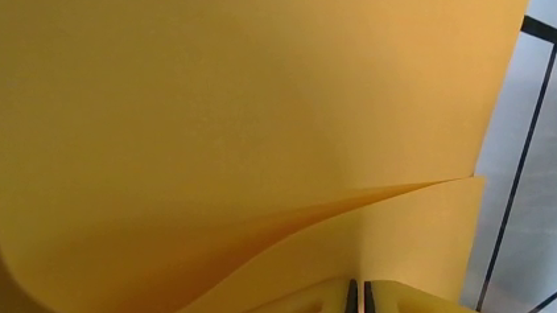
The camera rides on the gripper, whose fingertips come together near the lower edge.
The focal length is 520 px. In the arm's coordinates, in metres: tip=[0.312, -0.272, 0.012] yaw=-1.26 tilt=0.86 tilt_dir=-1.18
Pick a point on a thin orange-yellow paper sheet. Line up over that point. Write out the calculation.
Thin orange-yellow paper sheet: pixel (254, 0)
Going straight down, the gripper lands at: (342, 291)
Error right in the image: about -0.015 m
Error up in the image: about 0.055 m
Image right, in the arm's axes = (cos(yaw), sin(yaw)) = (cos(-1.26), sin(-1.26)) = (0.306, -0.952)
Image up, in the arm's axes = (-sin(yaw), cos(yaw)) = (0.952, 0.306)
Move = error right * image right + error up * image up = -0.015 * (0.306, -0.952) + 0.055 * (0.952, 0.306) = (0.048, 0.031) m
Target = tip + move = (0.312, -0.272) + (0.048, 0.031) = (0.360, -0.241) m
Length of the move = sqrt(0.048^2 + 0.031^2) = 0.057 m
Lined up before the move (within 0.02 m)? 0.057 >= 0.02, so no
